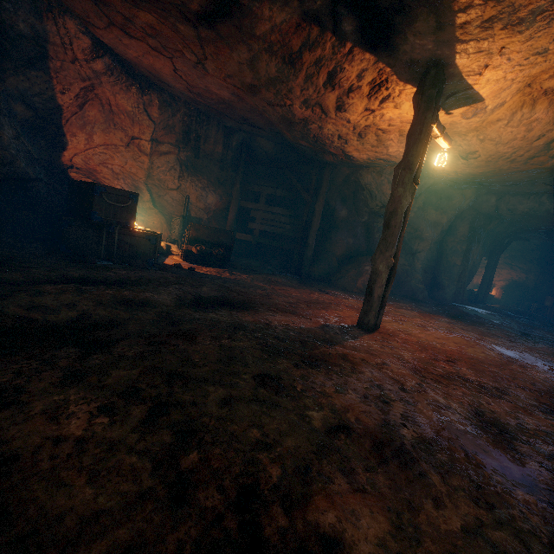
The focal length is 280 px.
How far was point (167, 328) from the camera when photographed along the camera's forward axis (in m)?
3.39

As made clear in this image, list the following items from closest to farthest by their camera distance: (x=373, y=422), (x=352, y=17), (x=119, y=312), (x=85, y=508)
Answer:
(x=85, y=508) < (x=373, y=422) < (x=119, y=312) < (x=352, y=17)

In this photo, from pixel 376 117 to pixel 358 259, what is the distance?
18.5ft

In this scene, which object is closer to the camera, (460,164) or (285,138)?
(460,164)

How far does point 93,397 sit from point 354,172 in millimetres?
11179

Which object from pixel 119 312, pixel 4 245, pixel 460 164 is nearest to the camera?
pixel 119 312

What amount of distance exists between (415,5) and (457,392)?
17.2 ft

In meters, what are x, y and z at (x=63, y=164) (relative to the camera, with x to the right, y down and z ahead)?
(-6.60, -3.47, 8.57)

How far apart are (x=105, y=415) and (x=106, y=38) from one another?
859 centimetres

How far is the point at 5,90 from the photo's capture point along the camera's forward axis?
6.56 m

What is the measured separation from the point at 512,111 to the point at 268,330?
288 inches

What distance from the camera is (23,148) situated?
7.26 meters

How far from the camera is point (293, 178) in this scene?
420 inches

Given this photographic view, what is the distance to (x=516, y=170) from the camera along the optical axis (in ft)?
25.7

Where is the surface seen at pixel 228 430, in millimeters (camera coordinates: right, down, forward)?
(-316, 1011, 1823)

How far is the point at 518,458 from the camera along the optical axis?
2.32 metres

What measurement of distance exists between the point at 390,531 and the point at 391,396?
4.66ft

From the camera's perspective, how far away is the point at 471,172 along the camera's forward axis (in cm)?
830

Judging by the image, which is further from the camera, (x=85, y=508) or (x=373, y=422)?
(x=373, y=422)

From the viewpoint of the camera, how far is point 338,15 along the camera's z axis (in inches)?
171

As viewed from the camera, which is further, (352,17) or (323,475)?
(352,17)

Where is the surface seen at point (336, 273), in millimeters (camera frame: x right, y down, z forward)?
(2400, -158, 11211)

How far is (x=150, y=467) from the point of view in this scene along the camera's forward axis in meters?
1.46
